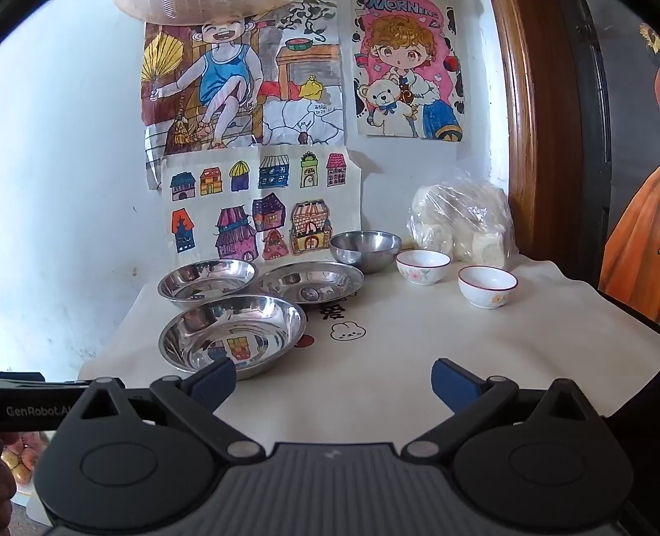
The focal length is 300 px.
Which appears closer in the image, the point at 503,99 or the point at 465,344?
the point at 465,344

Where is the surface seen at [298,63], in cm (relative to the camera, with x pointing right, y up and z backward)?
(-6.6, 41.5, -45.8)

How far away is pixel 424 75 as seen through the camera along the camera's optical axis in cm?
52.1

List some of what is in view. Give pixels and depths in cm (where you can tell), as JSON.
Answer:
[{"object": "orange sleeve", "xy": [631, 252]}, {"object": "cloth", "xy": [349, 331], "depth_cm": 36.2}]

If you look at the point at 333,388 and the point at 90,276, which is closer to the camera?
the point at 333,388

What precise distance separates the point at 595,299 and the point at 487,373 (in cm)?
29.7

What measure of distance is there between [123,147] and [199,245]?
25.4 cm

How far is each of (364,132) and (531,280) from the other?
416 mm

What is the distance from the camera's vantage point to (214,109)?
1.485 feet

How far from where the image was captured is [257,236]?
1.849 ft

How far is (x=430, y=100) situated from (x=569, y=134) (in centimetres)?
36.4

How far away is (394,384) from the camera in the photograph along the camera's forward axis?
0.270m

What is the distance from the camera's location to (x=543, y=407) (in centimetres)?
6.1

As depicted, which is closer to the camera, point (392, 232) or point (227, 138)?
point (227, 138)

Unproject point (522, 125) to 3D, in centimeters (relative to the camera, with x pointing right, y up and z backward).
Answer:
(40.5, 34.4, -49.6)

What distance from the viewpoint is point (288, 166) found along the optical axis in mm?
531

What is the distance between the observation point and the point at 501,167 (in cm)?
60.4

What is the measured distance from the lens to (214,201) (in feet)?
1.698
